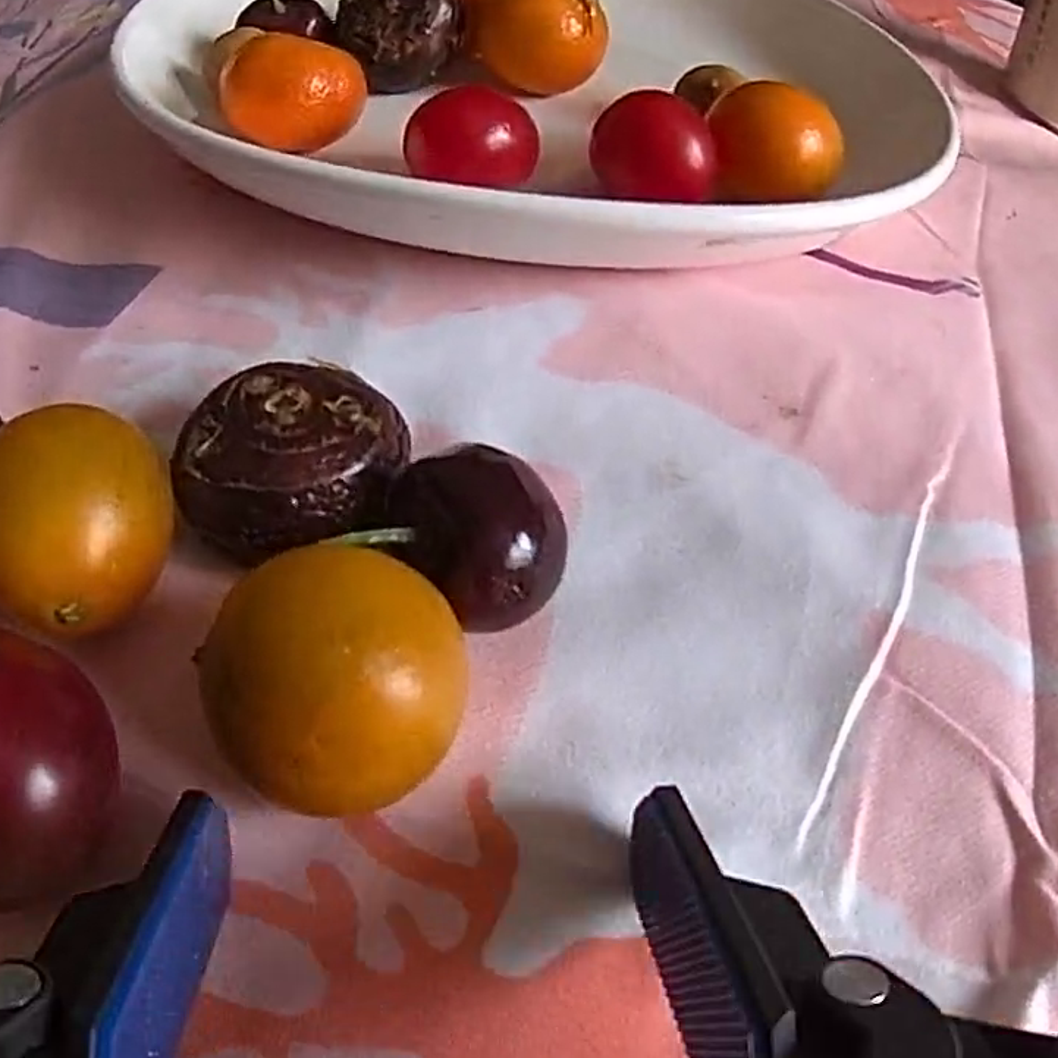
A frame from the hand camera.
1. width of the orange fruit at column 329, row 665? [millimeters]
About 35 mm
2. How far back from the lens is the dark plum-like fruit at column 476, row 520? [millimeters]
About 134 mm
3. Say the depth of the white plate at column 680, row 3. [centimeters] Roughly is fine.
About 29 cm
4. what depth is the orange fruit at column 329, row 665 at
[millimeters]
About 111 mm
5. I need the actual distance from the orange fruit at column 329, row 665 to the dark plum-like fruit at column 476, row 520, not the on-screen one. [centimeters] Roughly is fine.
About 4 cm
